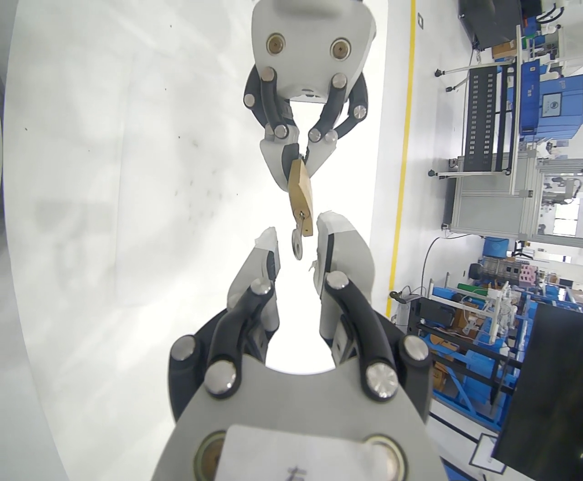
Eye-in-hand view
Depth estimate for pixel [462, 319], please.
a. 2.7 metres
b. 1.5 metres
a. 2.7 metres
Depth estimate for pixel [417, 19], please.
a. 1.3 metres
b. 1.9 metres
b. 1.9 metres
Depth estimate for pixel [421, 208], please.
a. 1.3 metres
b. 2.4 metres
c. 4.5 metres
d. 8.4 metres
b. 2.4 metres
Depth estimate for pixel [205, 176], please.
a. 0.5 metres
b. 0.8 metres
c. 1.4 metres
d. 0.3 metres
d. 0.3 metres
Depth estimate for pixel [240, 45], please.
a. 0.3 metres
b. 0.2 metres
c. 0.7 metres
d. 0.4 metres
a. 0.3 metres
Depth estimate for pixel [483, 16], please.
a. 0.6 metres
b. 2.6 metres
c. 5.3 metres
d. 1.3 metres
b. 2.6 metres
